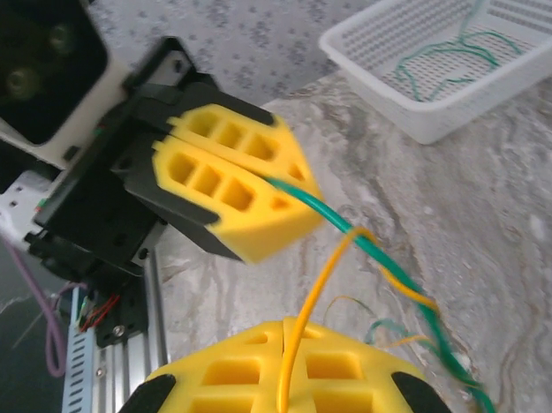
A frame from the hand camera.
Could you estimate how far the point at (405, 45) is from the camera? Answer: roughly 0.60 m
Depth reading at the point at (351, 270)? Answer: roughly 0.41 m
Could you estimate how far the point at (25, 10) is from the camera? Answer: roughly 0.09 m
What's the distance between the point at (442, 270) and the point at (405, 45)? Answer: roughly 0.42 m
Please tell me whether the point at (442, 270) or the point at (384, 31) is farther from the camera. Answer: the point at (384, 31)
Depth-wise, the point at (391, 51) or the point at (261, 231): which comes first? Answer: the point at (261, 231)
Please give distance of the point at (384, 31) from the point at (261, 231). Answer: roughly 0.58 m
